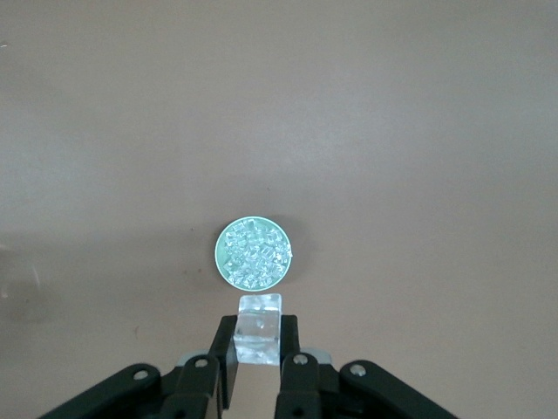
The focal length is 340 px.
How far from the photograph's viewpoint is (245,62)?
0.609 m

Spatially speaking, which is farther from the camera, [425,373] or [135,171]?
[425,373]

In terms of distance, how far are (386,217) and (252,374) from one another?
409 mm

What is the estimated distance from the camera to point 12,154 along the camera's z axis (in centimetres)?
61.1

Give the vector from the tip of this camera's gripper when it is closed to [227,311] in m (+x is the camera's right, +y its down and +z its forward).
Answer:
(-0.092, 0.135, 0.492)

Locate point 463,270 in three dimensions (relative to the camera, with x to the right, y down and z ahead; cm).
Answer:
(36.2, 11.7, 66.4)

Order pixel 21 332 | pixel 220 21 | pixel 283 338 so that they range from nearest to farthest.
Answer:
pixel 283 338, pixel 220 21, pixel 21 332

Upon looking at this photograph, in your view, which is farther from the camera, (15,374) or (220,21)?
(15,374)

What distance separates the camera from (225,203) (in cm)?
63.4

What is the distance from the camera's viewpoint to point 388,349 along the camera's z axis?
67.7 centimetres

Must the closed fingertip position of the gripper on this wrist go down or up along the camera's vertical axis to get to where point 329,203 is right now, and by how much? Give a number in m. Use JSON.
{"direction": "up", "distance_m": 0.073}

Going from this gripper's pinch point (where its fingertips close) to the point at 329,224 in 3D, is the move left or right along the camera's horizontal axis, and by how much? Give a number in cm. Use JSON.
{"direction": "right", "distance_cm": 10.3}

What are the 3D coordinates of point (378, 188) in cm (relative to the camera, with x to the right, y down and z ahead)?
(18.6, -4.3, 64.1)

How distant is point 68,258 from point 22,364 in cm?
23.2

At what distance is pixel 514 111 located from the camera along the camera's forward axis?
636mm

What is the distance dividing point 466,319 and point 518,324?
10.9cm

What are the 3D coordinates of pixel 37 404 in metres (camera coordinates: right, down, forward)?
(-0.481, 0.382, 0.661)

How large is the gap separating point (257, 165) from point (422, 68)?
355 millimetres

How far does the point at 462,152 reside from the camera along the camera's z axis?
0.640 meters

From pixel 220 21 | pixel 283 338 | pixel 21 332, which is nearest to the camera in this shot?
pixel 283 338

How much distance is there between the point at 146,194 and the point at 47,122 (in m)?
0.218

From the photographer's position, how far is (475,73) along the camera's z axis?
626mm

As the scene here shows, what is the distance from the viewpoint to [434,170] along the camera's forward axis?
25.28 inches

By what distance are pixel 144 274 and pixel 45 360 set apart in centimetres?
26.1

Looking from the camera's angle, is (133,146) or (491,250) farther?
(491,250)

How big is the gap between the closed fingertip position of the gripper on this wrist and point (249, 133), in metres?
0.504

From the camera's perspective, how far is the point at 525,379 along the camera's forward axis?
69.5cm
